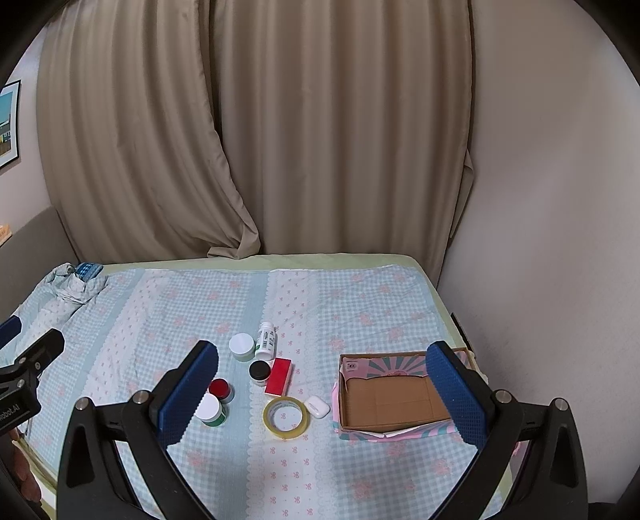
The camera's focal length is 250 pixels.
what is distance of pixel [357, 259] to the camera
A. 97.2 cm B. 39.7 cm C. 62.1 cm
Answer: A. 97.2 cm
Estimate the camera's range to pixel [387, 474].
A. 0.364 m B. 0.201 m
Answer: A. 0.364 m
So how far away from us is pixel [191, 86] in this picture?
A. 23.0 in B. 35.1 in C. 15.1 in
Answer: A. 23.0 in
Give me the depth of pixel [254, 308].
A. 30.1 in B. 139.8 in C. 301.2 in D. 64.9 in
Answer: A. 30.1 in
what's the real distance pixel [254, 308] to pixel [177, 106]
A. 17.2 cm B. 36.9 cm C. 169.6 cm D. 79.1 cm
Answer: D. 79.1 cm
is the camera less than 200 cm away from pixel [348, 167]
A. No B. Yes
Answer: B. Yes
